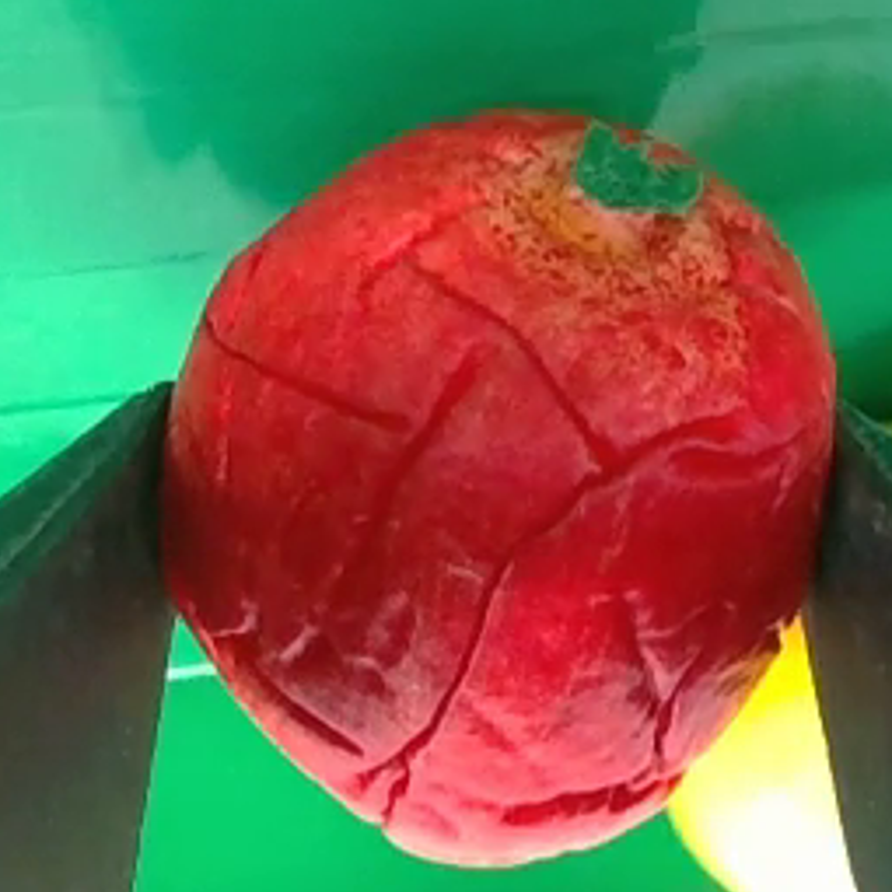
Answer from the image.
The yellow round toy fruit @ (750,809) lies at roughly 17.7 cm from the camera.
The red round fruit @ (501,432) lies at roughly 11.3 cm from the camera.
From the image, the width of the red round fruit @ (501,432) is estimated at 6.3 cm.
